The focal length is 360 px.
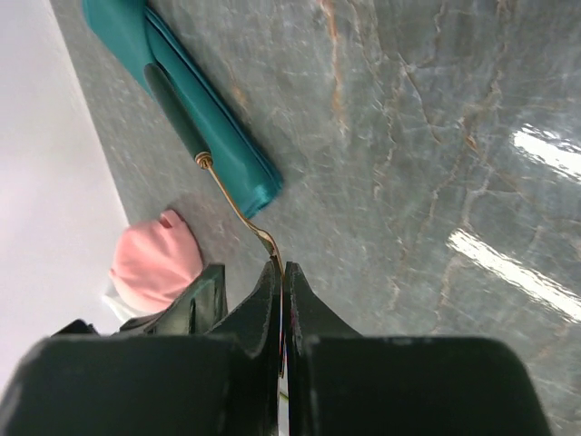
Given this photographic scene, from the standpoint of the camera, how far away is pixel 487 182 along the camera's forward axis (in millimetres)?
199

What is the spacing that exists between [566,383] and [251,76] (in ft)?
1.02

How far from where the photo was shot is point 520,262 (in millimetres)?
211

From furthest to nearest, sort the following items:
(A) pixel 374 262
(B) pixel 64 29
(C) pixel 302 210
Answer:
(B) pixel 64 29, (C) pixel 302 210, (A) pixel 374 262

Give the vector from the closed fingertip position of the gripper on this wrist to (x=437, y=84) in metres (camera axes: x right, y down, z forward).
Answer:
(0.082, -0.093, 0.040)

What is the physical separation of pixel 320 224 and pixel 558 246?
176 mm

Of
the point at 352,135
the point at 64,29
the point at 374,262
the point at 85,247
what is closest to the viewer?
the point at 352,135

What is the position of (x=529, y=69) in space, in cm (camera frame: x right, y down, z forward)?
(10.9, -6.8, 15.9)

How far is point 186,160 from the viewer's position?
42.3 centimetres

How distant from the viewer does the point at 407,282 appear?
0.29 m

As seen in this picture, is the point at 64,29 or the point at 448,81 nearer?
the point at 448,81

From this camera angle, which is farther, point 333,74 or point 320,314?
point 333,74

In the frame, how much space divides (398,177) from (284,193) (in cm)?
12.1

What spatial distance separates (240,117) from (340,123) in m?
0.11

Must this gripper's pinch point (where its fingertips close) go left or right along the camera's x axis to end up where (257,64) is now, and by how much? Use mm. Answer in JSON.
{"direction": "left", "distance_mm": 22}

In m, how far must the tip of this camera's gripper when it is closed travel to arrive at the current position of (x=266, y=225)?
0.24

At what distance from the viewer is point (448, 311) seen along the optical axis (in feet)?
0.89

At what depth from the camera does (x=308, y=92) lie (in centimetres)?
25.0

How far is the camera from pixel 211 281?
0.30m

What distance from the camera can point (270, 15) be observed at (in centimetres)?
23.6

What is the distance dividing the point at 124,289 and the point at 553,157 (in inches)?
21.99

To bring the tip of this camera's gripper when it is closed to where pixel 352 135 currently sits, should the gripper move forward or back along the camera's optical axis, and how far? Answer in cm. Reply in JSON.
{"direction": "forward", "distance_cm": 9.6}

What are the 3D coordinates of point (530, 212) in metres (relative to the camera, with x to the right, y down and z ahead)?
(0.132, -0.004, 0.192)

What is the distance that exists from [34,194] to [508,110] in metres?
0.64

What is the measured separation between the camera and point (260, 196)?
30.4 cm

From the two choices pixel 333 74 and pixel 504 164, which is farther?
pixel 333 74

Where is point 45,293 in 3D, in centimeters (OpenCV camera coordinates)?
(-47.4, 14.6, 68.5)
